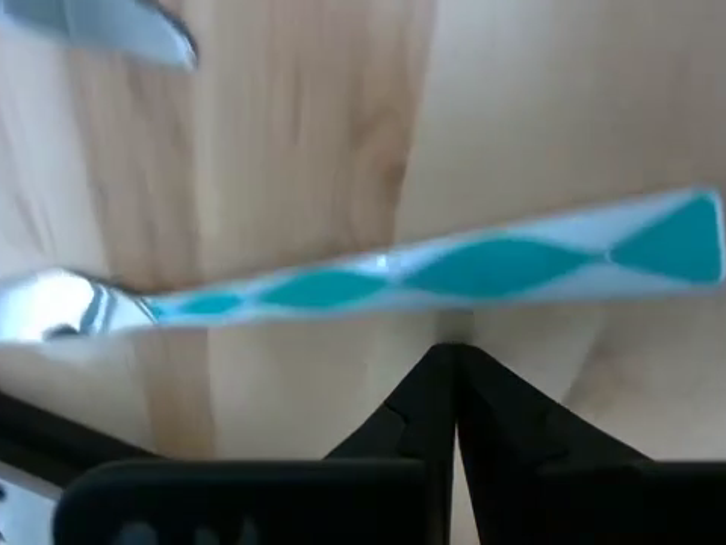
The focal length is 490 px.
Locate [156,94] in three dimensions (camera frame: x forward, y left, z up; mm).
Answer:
(98, 39, 34)

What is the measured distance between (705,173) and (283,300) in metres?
0.08

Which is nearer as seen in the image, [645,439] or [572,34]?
[572,34]

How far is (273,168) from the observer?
3.85 inches

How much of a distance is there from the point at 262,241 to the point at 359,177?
0.091 ft

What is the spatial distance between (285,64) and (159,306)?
0.07 m

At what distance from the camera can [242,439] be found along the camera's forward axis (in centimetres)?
14.5

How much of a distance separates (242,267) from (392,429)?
59 millimetres

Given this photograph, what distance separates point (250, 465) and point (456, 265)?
6.2cm

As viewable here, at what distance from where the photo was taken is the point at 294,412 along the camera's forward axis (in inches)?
5.16

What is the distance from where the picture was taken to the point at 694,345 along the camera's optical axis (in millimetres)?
83

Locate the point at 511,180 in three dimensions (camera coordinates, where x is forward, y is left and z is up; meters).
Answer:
(0.081, -0.025, 0.015)

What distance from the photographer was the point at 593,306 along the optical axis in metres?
0.09

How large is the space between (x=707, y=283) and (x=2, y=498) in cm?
21.5

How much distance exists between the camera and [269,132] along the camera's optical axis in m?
0.09

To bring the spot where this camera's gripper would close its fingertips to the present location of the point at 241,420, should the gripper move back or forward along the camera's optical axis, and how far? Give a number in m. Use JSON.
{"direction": "forward", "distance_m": 0.032}

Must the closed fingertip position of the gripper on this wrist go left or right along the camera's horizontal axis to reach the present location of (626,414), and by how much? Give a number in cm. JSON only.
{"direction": "right", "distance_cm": 3.4}

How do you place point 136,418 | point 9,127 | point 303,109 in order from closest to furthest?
1. point 303,109
2. point 9,127
3. point 136,418

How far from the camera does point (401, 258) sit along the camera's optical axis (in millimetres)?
94

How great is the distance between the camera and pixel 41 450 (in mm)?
167

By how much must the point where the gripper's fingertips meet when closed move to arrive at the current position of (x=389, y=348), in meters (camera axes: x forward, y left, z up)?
(0.001, 0.014, 0.003)

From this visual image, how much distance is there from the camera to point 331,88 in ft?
0.28

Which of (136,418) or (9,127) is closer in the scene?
(9,127)

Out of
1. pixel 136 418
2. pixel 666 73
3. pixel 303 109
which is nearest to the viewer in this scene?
pixel 666 73

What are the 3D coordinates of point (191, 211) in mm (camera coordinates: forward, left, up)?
(110, 37, 13)

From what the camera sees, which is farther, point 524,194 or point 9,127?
point 9,127

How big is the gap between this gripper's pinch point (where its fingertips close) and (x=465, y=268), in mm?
27
